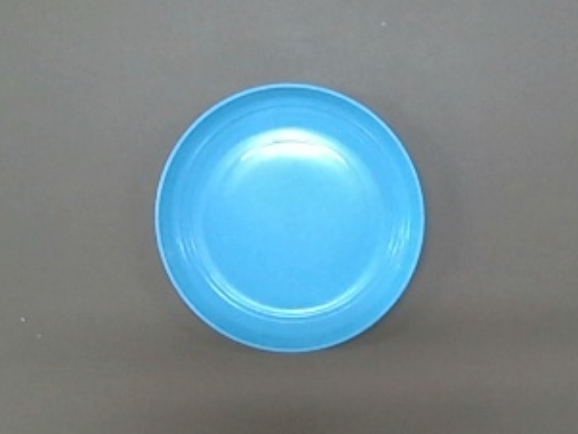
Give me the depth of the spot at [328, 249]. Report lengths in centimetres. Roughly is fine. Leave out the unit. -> 56
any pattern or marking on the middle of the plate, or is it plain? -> plain, just a shiny reflection
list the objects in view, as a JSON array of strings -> ["blue plate"]
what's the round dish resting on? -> a plain grey surface
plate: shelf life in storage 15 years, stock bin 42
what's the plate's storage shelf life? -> 15 years
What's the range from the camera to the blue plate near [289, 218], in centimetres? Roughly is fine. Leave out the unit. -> 56
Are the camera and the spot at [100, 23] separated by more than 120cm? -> No.
